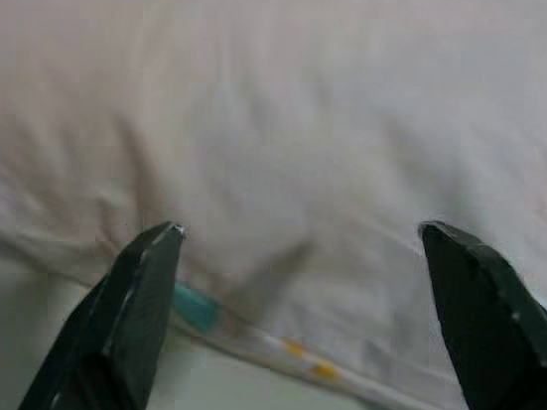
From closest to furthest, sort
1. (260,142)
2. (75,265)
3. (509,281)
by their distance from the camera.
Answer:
(509,281) < (260,142) < (75,265)

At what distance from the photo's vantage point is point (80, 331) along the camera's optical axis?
2.72 inches

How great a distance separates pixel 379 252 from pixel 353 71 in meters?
0.068

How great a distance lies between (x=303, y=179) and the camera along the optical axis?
14.4cm

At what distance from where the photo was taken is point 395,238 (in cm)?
15.1

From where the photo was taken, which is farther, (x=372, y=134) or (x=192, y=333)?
(x=192, y=333)

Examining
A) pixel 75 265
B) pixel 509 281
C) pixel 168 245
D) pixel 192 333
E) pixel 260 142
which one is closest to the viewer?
pixel 509 281

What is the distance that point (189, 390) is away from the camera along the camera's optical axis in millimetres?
200

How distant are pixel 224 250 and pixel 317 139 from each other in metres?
0.053

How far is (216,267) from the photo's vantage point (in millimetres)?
156

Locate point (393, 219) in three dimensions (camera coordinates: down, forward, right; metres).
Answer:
(0.005, 0.149, 0.044)

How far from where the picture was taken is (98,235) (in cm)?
15.7

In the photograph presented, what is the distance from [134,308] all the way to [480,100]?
0.478 ft

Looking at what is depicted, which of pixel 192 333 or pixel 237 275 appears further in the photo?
pixel 192 333

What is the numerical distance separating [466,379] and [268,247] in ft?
0.263

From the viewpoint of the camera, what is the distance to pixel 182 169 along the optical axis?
0.472 ft

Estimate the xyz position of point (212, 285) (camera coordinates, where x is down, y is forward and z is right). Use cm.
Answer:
(3.2, 16.1, -2.4)

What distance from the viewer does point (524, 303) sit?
0.073 m

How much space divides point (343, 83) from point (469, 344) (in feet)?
0.321

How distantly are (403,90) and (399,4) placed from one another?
0.147 ft

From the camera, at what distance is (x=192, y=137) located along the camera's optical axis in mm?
145

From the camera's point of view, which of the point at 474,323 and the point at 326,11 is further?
the point at 326,11

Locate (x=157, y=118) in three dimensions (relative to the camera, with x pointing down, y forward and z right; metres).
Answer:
(-0.031, 0.145, -0.042)
